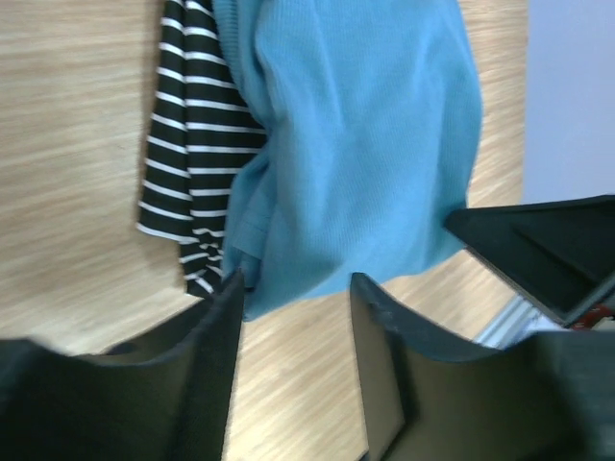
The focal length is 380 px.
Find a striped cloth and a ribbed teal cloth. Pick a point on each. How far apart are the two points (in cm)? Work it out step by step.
Striped cloth: pixel (206, 134), depth ~ 16.7 cm
Ribbed teal cloth: pixel (361, 88), depth ~ 17.1 cm
Difference across the image ~ 7.3 cm
Depth difference = 17.1 - 16.7 = 0.4 cm
Distance = sqrt(difference across the image**2 + depth difference**2) = sqrt(7.3**2 + 0.4**2) = 7.3 cm
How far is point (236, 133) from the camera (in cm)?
17.6
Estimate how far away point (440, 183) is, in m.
0.21
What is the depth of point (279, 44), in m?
0.15
